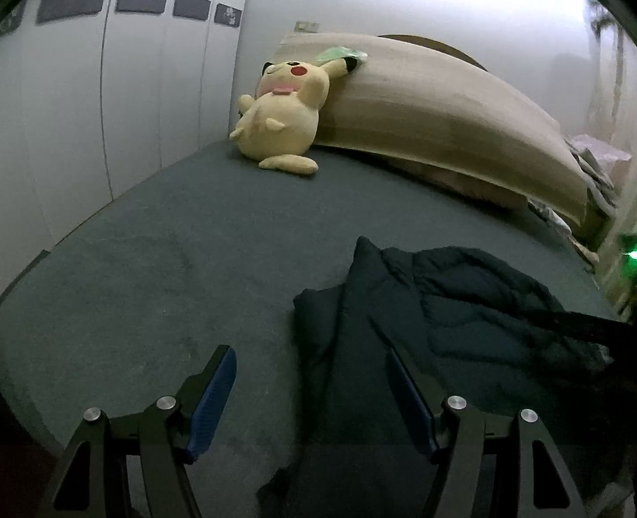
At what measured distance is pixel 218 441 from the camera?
162mm

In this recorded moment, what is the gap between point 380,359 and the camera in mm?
186

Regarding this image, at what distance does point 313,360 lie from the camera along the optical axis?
200mm

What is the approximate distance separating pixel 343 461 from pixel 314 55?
0.82 meters

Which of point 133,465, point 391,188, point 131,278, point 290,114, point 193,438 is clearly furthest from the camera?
point 391,188

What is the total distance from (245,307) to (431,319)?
18.5 cm

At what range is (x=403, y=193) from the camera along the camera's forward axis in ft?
2.04

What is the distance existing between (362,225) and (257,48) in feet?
6.16

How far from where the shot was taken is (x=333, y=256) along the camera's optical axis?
37.0cm

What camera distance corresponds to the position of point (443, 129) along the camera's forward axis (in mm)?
561

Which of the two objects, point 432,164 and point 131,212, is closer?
point 131,212

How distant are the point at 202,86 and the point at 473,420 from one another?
6.348 feet

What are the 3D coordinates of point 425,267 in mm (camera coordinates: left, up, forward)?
(-119, -9, 285)

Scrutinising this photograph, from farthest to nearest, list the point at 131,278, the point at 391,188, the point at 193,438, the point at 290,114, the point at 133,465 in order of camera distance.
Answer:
the point at 391,188, the point at 290,114, the point at 131,278, the point at 133,465, the point at 193,438

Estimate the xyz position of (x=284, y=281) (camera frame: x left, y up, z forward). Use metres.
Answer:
(0.040, -0.026, 0.313)

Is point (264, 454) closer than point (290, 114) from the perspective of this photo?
Yes

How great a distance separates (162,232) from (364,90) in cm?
55.3

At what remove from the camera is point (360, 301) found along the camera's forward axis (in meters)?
0.23

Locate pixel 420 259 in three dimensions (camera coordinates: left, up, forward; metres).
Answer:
(-0.118, 0.001, 0.297)

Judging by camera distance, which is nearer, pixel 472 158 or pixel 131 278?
pixel 131 278

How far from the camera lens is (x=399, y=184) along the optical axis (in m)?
0.67

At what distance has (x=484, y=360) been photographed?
18.8cm

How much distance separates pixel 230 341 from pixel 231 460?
112 millimetres
